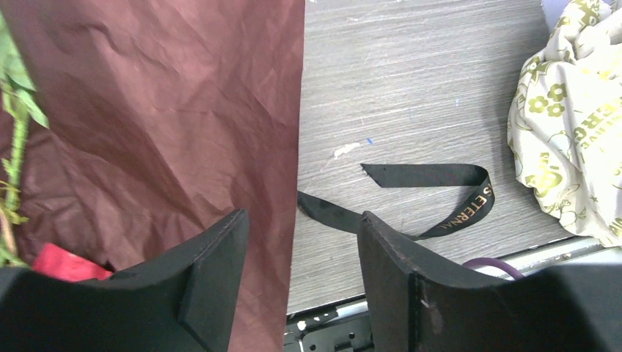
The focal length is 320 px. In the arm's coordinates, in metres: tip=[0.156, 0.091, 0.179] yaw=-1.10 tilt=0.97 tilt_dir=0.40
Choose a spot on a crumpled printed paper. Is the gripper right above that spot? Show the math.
Crumpled printed paper: at (572, 125)
Going straight down, the gripper lands at: (285, 214)
Offset right in the image ≈ 0.251 m
Offset up in the image ≈ 0.080 m
Image right, in the arm's axes = (cos(yaw), sin(yaw)) = (cos(-1.10), sin(-1.10)) = (0.454, -0.891)
Image up, in the arm's axes = (-sin(yaw), cos(yaw)) = (0.891, 0.454)
Move = offset right · image right + offset up · image up = 0.251 · (0.454, -0.891) + 0.080 · (0.891, 0.454) = (0.185, -0.187) m
New position = tip + move = (0.156, 0.091) + (0.185, -0.187) = (0.341, -0.096) m
Distance to move = √(0.185² + (-0.187)²) = 0.263 m
Lined up (within 0.02 m)? 0.263 ≥ 0.02, so no
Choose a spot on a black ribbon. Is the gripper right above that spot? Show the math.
Black ribbon: at (438, 175)
Going straight down, the gripper lands at: (285, 214)
Offset right in the image ≈ 0.167 m
Offset up in the image ≈ 0.042 m
Image right, in the arm's axes = (cos(yaw), sin(yaw)) = (cos(-1.10), sin(-1.10)) = (0.454, -0.891)
Image up, in the arm's axes = (-sin(yaw), cos(yaw)) = (0.891, 0.454)
Move = offset right · image right + offset up · image up = 0.167 · (0.454, -0.891) + 0.042 · (0.891, 0.454) = (0.113, -0.130) m
New position = tip + move = (0.156, 0.091) + (0.113, -0.130) = (0.269, -0.039) m
Distance to move = √(0.113² + (-0.130)²) = 0.172 m
Lined up (within 0.02 m)? 0.172 ≥ 0.02, so no
